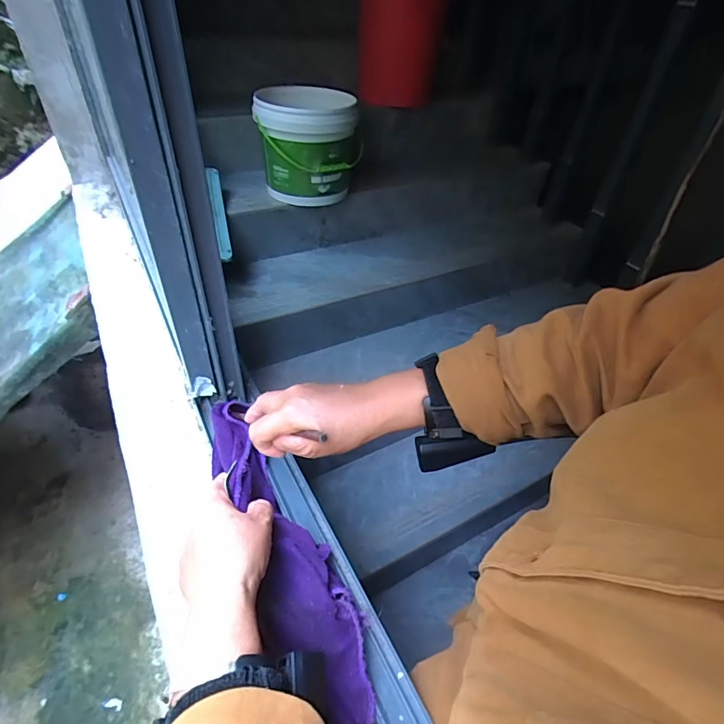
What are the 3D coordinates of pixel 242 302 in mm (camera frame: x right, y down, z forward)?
(-310, -154, 1152)

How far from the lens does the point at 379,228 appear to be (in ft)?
4.85

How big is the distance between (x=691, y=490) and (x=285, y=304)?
1.08 meters

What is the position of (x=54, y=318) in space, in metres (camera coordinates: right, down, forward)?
(-1.161, -0.166, 1.670)

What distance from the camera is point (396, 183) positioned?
1.46m

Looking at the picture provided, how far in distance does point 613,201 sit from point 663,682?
178.3 cm

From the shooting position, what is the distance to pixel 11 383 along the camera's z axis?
5.311 ft

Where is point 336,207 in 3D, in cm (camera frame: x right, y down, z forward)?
(-7.7, -47.4, 135.4)

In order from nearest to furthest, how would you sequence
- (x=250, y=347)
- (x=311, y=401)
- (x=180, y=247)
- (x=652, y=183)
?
1. (x=311, y=401)
2. (x=180, y=247)
3. (x=250, y=347)
4. (x=652, y=183)

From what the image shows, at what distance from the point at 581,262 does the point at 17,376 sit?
2159 mm

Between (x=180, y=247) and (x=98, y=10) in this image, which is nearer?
(x=98, y=10)

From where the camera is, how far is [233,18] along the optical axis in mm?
1259

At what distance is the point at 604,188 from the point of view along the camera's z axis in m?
1.55

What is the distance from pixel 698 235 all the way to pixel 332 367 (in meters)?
1.05

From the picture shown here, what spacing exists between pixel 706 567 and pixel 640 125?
5.511 ft

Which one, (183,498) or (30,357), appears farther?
(30,357)

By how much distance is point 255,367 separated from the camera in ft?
3.90

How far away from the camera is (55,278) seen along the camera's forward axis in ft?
5.96

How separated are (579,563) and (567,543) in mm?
15

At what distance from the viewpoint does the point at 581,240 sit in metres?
1.67

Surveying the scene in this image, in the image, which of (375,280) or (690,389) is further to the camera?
(375,280)

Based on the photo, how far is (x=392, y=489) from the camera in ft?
3.77

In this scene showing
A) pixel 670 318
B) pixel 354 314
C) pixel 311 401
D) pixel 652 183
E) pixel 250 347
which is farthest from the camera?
pixel 652 183
